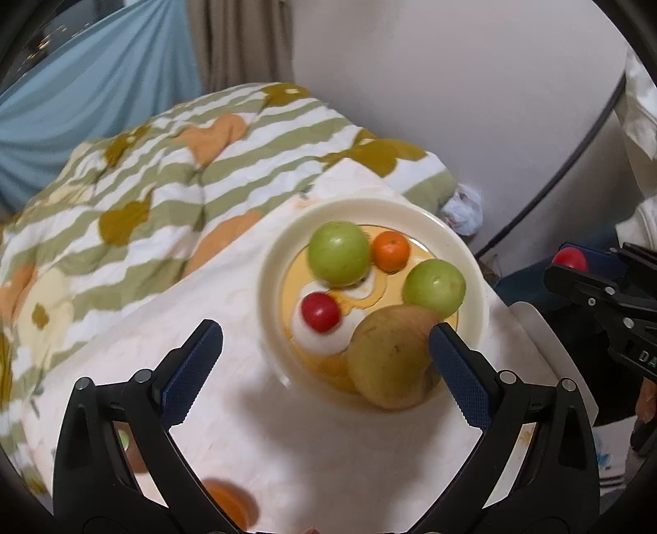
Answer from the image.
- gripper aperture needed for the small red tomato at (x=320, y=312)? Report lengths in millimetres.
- Approximately 27 millimetres.
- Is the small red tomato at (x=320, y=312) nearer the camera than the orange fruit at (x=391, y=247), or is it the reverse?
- The small red tomato sits closer.
